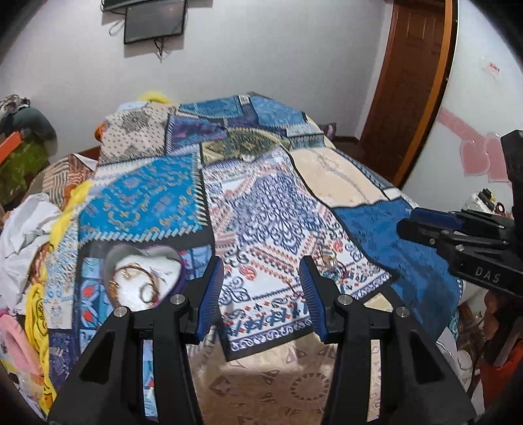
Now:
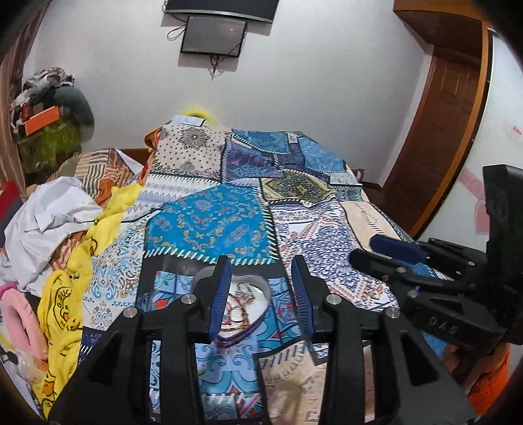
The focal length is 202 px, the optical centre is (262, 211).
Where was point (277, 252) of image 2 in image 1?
[206, 217]
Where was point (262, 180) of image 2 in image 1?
[203, 144]
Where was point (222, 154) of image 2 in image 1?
[165, 130]
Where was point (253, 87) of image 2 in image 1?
[204, 60]
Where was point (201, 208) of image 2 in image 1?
[129, 187]
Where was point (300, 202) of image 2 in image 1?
[239, 157]
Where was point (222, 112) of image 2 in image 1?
[176, 92]
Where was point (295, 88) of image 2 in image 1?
[247, 52]
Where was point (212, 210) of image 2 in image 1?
[140, 185]
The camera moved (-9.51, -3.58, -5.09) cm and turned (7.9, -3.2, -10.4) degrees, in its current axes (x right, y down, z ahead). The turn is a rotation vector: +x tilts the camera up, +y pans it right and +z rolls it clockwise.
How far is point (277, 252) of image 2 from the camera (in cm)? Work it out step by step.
Match in image 1: (206, 217)
Lens distortion: small
Corrected for the turn = (206, 217) rotated by (-7.9, 3.2, 10.4) degrees = (215, 236)
Shift in x = 215 − 277 = -62 px
Pixels from centre = 215 − 262 = -47 px
Depth = (focal length × move right − pixels from centre × move ahead) ÷ shift = (202 × (-9.51) − (-47) × (-5.09)) ÷ (-62) = (-1921.02 − 239.23) ÷ (-62) = -2160.25 ÷ (-62) = 34.8 cm
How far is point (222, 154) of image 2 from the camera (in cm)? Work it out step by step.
Match in image 1: (165, 130)
Lens distortion: too large to triangulate
Depth by eye ≈ 64.4 cm
